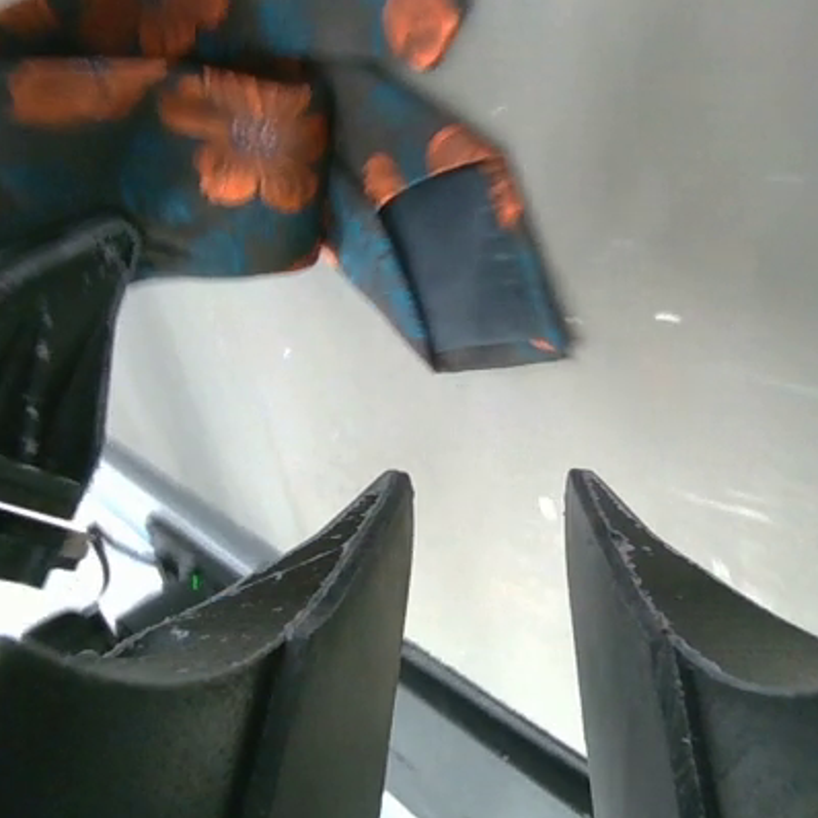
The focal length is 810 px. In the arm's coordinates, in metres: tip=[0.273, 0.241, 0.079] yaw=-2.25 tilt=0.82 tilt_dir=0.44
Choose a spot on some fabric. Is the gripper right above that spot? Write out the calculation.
Fabric: at (200, 87)
Spot straight below the gripper: (690, 355)
Offset right in the picture ≈ -0.131 m
Offset up in the picture ≈ 0.049 m
Picture right, in the arm's axes = (cos(yaw), sin(yaw)) = (cos(-2.25), sin(-2.25)) = (-0.628, -0.778)
Picture up, in the arm's axes = (-sin(yaw), cos(yaw)) = (0.778, -0.628)
Move = offset right * picture right + offset up * picture up = -0.131 * (-0.628, -0.778) + 0.049 * (0.778, -0.628) = (0.120, 0.071) m
New position = tip + move = (0.273, 0.241) + (0.120, 0.071) = (0.393, 0.312) m
Length of the move = sqrt(0.120^2 + 0.071^2) = 0.139 m
Lined up (within 0.02 m)? 0.139 >= 0.02, so no
